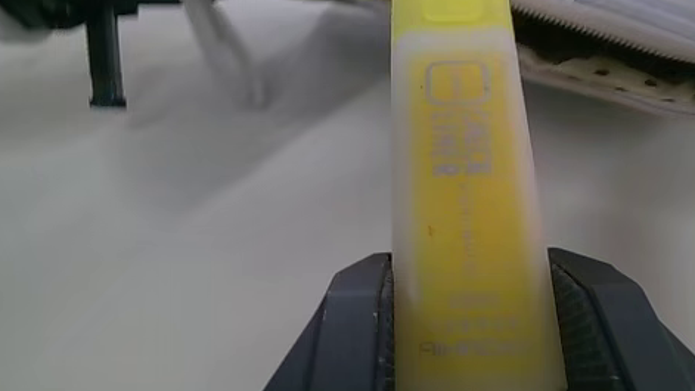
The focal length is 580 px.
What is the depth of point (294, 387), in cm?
6.5
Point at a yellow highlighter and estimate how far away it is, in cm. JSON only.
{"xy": [477, 347], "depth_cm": 8.0}
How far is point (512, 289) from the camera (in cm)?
8.3
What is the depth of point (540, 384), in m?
0.078
